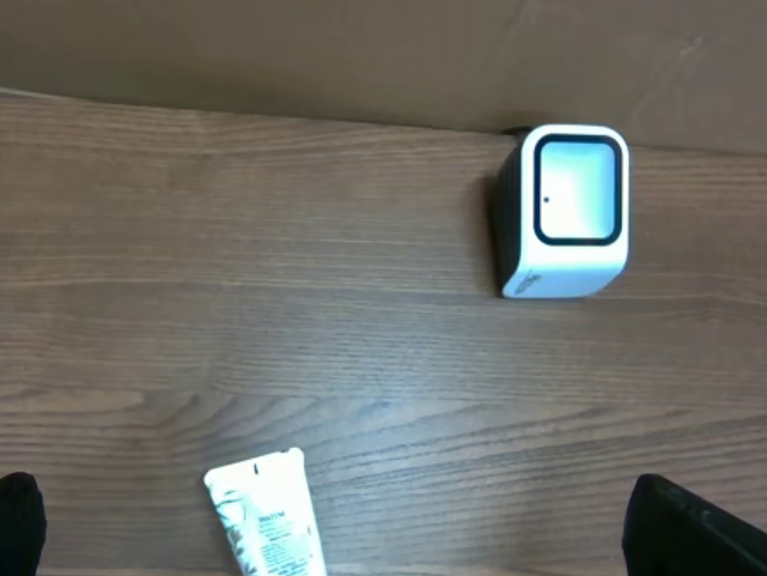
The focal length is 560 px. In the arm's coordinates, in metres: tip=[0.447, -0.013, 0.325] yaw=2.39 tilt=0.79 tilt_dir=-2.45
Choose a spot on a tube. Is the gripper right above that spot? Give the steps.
Tube: at (260, 494)
Spot straight below the gripper: (268, 499)
Gap right in the picture: about -0.006 m
Gap up in the picture: about 0.003 m
Picture right, in the arm's axes = (cos(yaw), sin(yaw)) = (cos(2.39), sin(2.39)) = (-0.731, 0.683)
Picture up, in the arm's axes = (-sin(yaw), cos(yaw)) = (-0.683, -0.731)
Move = gap right * picture right + gap up * picture up = -0.006 * (-0.731, 0.683) + 0.003 * (-0.683, -0.731) = (0.002, -0.006) m
Goal = tip + move = (0.447, -0.013) + (0.002, -0.006) = (0.449, -0.019) m
Distance to move = sqrt(0.002^2 + (-0.006)^2) = 0.006 m
Lined up (within 0.02 m)? 0.006 < 0.02, so yes
